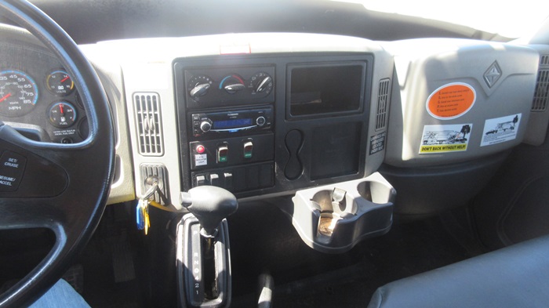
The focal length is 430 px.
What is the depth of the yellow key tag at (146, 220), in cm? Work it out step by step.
Opposite edges: (145, 206), (146, 235)
True span ≈ 8.2 cm
Apparent span = sqrt((146 - 145)^2 + (235 - 206)^2) = 29 px
Depth = focal length * true span / apparent span = 430 * 8.2 / 29 = 121.6 cm
